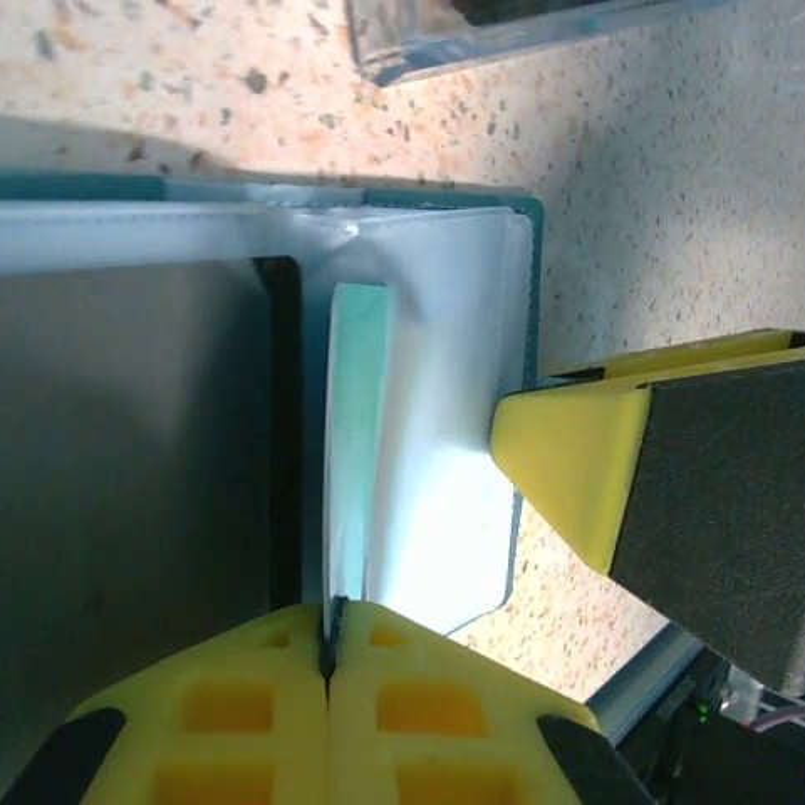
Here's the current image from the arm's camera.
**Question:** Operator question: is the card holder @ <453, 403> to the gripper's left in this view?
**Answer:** No

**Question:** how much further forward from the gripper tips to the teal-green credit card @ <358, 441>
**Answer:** Approximately 1.9 centimetres

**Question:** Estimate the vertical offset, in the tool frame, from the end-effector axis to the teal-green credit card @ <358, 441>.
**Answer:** Up: 2.2 centimetres

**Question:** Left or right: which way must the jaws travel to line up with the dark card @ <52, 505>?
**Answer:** Left

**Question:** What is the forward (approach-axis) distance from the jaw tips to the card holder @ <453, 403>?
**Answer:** Approximately 5.5 centimetres

